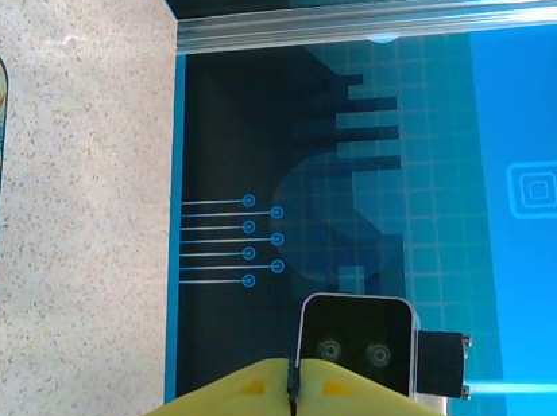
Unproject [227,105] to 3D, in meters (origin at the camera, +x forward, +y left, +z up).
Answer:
(0.771, 0.075, 0.151)

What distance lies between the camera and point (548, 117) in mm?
691

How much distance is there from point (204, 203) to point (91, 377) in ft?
1.074

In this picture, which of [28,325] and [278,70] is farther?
[278,70]

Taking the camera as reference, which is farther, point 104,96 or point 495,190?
point 495,190

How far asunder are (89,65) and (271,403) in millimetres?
469

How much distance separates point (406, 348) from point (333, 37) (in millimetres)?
639

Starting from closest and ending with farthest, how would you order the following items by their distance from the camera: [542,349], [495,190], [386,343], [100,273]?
[386,343] < [100,273] < [542,349] < [495,190]

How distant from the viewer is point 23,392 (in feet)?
1.210

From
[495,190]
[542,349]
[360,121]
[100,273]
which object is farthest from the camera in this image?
[360,121]

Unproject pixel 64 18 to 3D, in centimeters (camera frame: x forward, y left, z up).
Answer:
(43.9, 18.1, 16.0)

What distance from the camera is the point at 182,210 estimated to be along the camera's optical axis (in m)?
0.746

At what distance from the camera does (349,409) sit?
0.072 meters

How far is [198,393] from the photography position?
77 mm

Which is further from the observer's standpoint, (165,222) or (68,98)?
(165,222)

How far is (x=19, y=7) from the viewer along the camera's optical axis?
380 millimetres

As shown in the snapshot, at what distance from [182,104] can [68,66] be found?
33.4 cm

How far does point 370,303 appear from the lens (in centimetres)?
19.6

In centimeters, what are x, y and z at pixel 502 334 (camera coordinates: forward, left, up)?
(64.8, -27.8, -15.7)

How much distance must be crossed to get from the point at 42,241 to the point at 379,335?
0.984ft

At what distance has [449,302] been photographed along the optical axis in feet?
2.184

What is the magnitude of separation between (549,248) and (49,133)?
589 millimetres

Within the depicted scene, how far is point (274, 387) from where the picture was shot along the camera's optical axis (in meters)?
0.080
